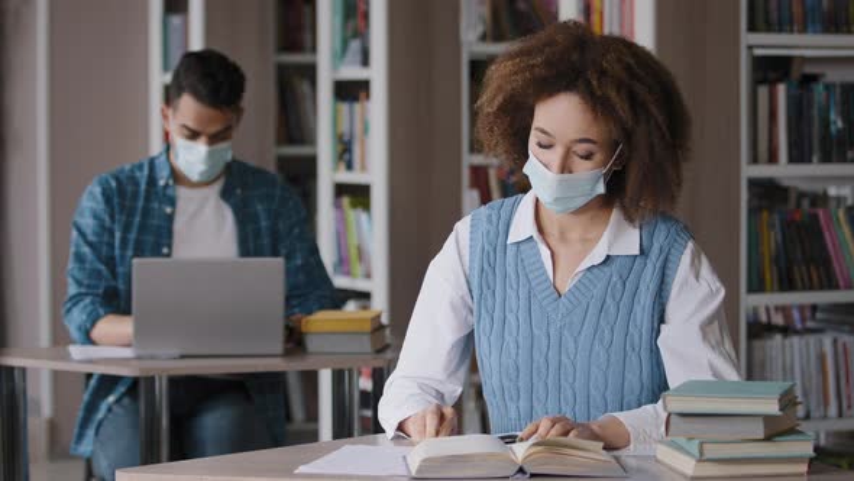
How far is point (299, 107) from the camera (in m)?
6.754
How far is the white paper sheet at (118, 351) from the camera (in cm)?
384.6
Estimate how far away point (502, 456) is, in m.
2.236
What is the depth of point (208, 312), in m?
3.760
